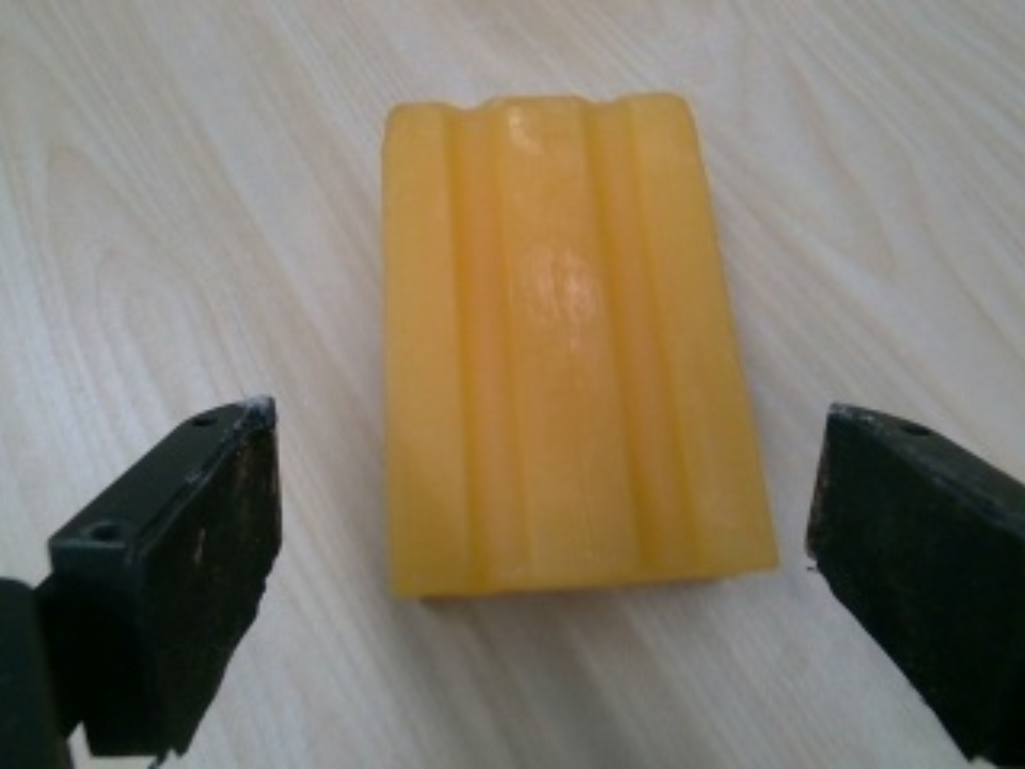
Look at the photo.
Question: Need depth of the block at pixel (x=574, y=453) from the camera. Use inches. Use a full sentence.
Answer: The distance between the lens and the block at pixel (x=574, y=453) is 5.2 in.

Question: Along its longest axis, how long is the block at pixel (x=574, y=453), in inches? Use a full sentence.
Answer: The overall length of the block at pixel (x=574, y=453) works out to 4.1 in.

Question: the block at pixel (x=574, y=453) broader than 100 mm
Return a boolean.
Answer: False

